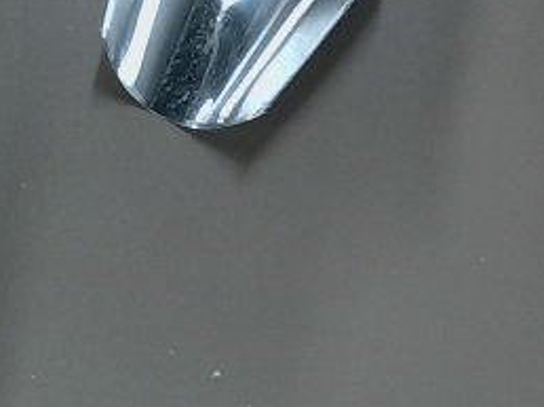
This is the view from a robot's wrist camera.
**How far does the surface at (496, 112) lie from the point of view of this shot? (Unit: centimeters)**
39.4 cm or so.

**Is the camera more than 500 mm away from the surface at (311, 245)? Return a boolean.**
False

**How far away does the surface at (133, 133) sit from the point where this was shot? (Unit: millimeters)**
371 mm.

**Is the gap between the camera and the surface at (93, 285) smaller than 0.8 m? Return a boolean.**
True

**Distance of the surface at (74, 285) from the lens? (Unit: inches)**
The surface at (74, 285) sits about 14.2 in away.

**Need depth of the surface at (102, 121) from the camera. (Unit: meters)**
That's 0.369 m.

